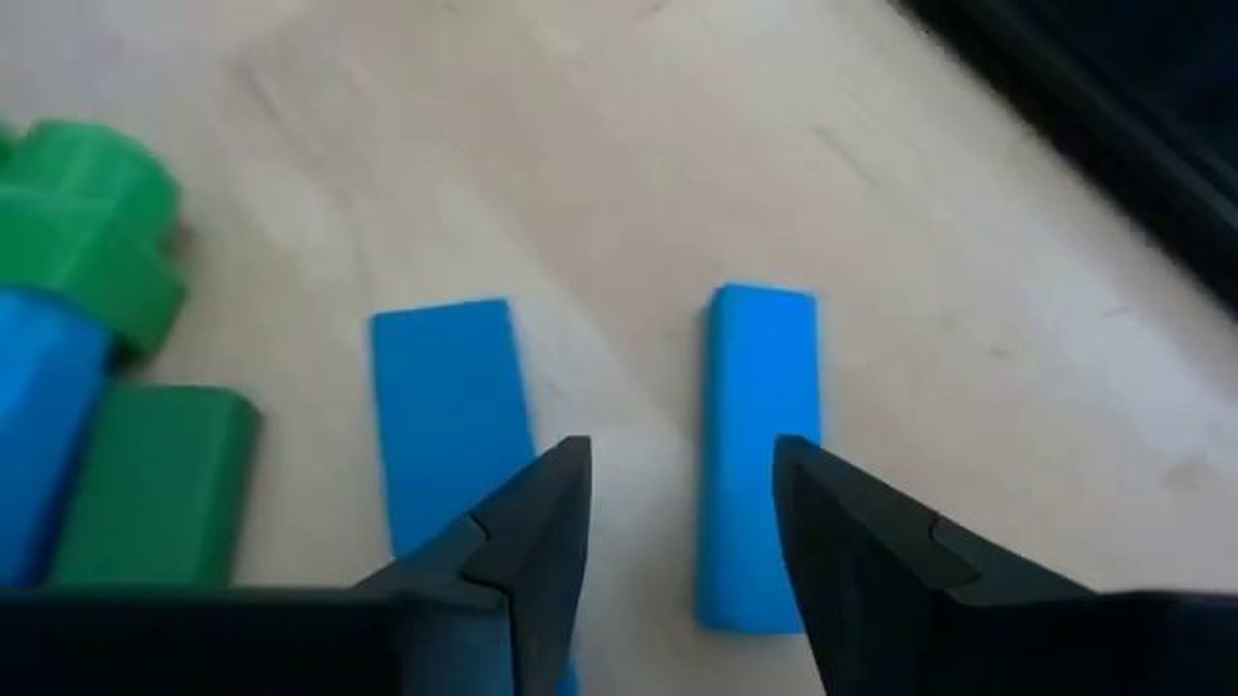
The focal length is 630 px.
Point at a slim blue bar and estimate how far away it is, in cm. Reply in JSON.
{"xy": [763, 393], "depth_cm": 14.2}
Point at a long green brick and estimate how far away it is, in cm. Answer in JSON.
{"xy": [151, 515], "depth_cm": 11.1}
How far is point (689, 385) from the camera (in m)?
0.152
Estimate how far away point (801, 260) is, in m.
0.169
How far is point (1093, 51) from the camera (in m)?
0.192
